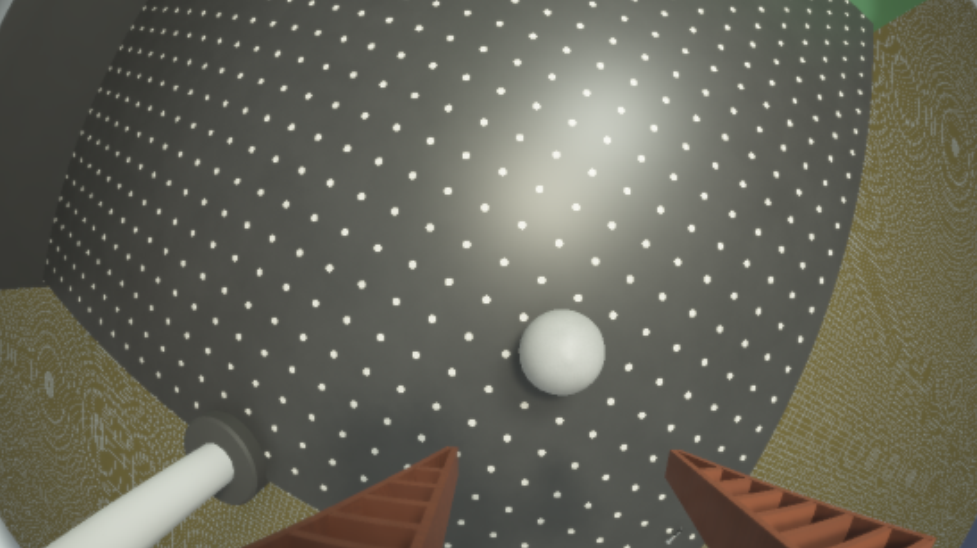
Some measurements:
<question>How far in front of the tool tip does the ball @ column 561, row 352 sit along the approach axis, ignoring sideways offset?</question>
<answer>approximately 11.7 cm</answer>
<question>Does the spot at pixel column 377, row 99 lie on the left-hand or right-hand side of the gripper?</question>
<answer>left</answer>
<question>Gripper-to-spot at pixel column 747, row 111 alignment offset, please.</question>
<answer>right 19.1 cm, up 20.8 cm</answer>
<question>In the wrist cam, what up/down offset separates the end effector's pointing axis from the ball @ column 561, row 352?</question>
<answer>up 1.4 cm</answer>
<question>Along the approach direction, how far is the spot at pixel column 747, row 111 past the fingertips?</question>
<answer>approximately 17.6 cm</answer>
<question>whats the distance gripper tips -> the spot at pixel column 536, row 141</question>
<answer>approximately 23.5 cm</answer>
